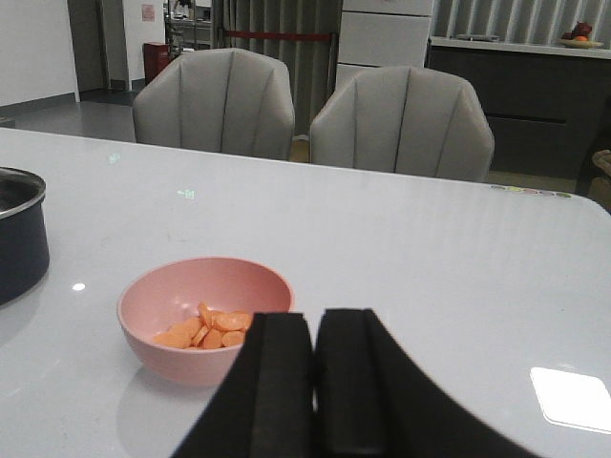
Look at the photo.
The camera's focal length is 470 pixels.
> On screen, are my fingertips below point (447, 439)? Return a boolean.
False
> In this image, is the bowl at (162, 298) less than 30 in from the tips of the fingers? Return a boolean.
True
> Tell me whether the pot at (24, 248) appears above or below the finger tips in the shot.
Above
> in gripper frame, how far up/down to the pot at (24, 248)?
4.4 in down
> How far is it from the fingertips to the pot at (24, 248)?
16.6 in
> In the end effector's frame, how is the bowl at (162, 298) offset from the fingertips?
5.0 in left; 5.5 in down; 10.4 in forward
